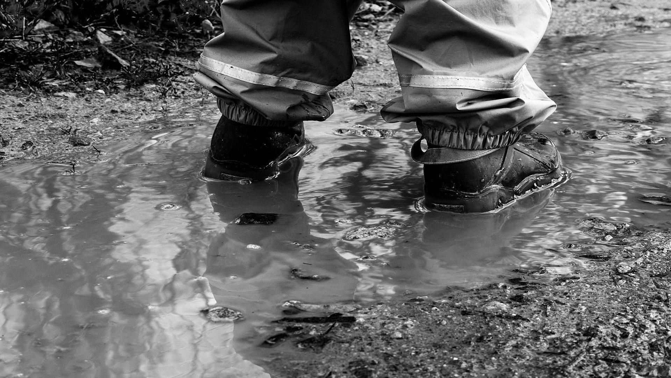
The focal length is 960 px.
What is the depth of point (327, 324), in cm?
82.3
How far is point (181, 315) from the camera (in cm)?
83.1
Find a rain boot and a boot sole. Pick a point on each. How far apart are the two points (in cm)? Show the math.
Rain boot: at (490, 175), depth ≈ 103.7 cm
Boot sole: at (494, 194), depth ≈ 104.2 cm
Offset across the image ≈ 2.1 cm
Depth offset = 104.2 - 103.7 = 0.5 cm
Distance = sqrt(offset across the image^2 + depth offset^2) = sqrt(2.1^2 + 0.5^2) = 2.2 cm
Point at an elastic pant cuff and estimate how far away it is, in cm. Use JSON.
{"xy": [467, 139], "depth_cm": 100.4}
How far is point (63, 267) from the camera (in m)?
0.902
